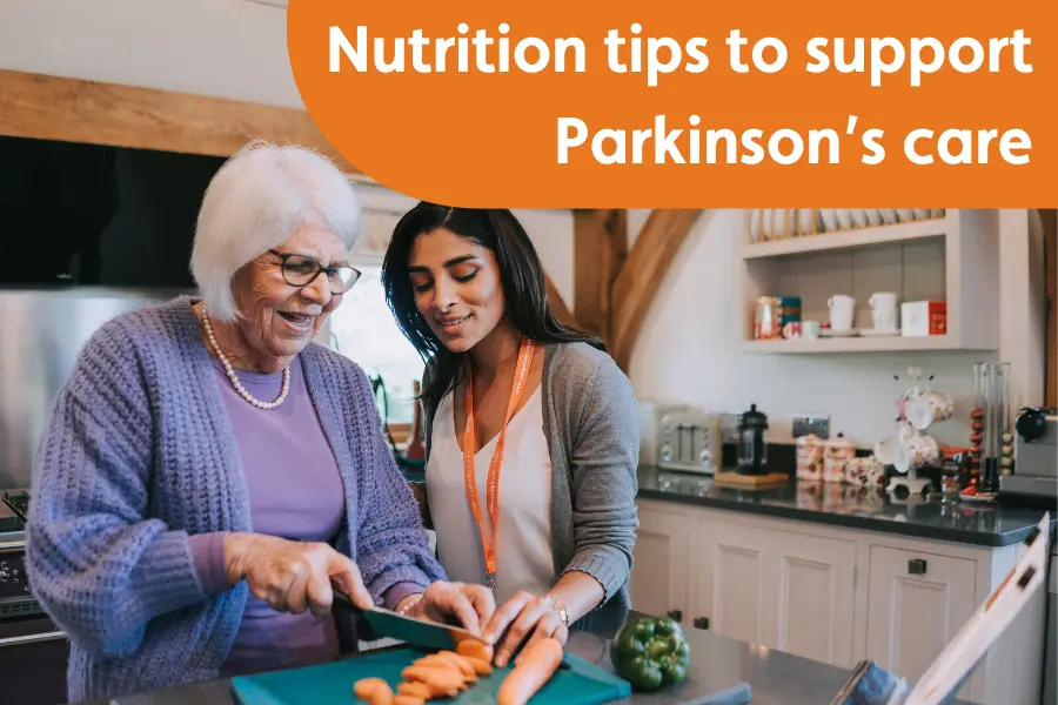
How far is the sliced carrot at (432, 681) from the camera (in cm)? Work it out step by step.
Edges: (402, 676), (462, 677)
Real size ~ 6.9 cm
Size in pixels = sqrt((462 - 402)**2 + (677 - 676)**2) = 60 px
Focal length ~ 960 px
Depth = focal length * real size / size in pixels = 960 * 6.9 / 60 = 110.4 cm
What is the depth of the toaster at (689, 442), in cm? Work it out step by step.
Edges: (690, 410), (690, 472)
Real size ~ 25.5 cm
Size in pixels = 472 - 410 = 62 px
Depth = focal length * real size / size in pixels = 960 * 25.5 / 62 = 394.8 cm
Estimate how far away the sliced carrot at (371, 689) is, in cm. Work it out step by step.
Edges: (354, 691), (392, 691)
Real size ~ 4.4 cm
Size in pixels = 392 - 354 = 38 px
Depth = focal length * real size / size in pixels = 960 * 4.4 / 38 = 111.2 cm
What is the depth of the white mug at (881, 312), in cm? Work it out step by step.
Edges: (883, 292), (883, 332)
Real size ~ 13.8 cm
Size in pixels = 332 - 292 = 40 px
Depth = focal length * real size / size in pixels = 960 * 13.8 / 40 = 331.2 cm
